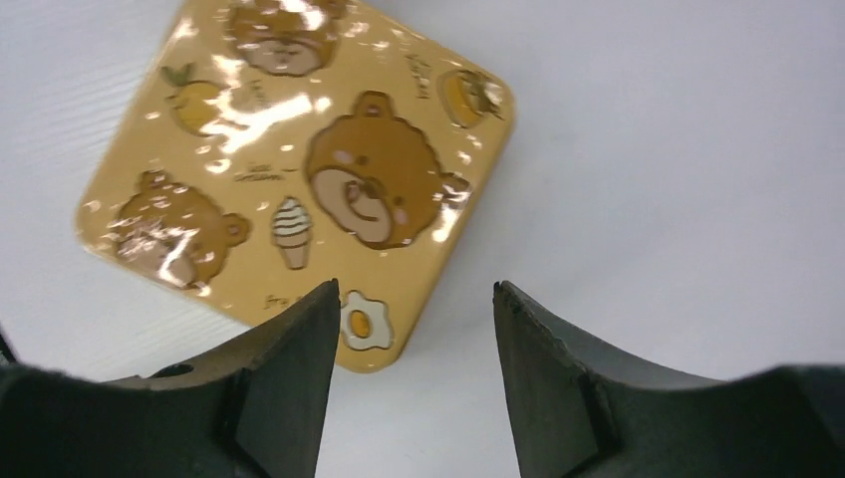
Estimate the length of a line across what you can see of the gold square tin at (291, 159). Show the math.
Physical size ≈ 18.1 cm
Edge pixels: (142, 85), (455, 242)
Apparent size = √((455 − 142)² + (242 − 85)²) = 350 px
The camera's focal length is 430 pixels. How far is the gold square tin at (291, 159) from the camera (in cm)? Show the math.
Depth = focal length × physical size / apparent size = 430 × 18.1 / 350 = 22.2 cm
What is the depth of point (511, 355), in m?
0.120
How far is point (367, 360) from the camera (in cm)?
23.3
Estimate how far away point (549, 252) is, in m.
0.323
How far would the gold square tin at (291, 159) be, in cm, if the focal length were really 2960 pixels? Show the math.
Depth = focal length × physical size / apparent size = 2960 × 18.1 / 350 = 153.1 cm
